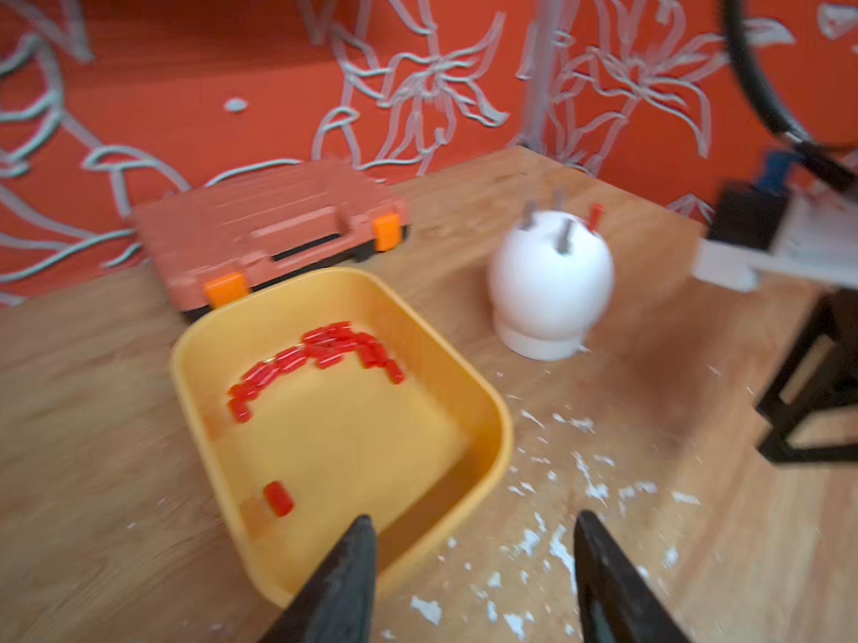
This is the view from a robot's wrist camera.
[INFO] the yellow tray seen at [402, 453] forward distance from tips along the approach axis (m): 0.16
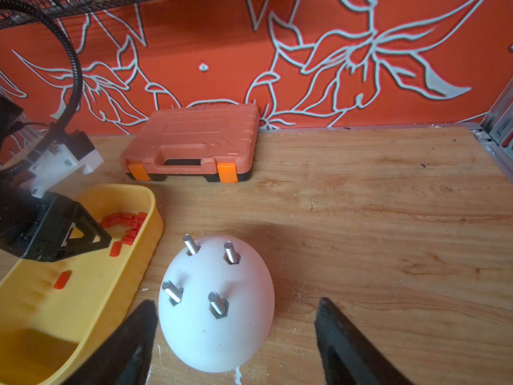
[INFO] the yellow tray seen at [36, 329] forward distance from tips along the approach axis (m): 0.12
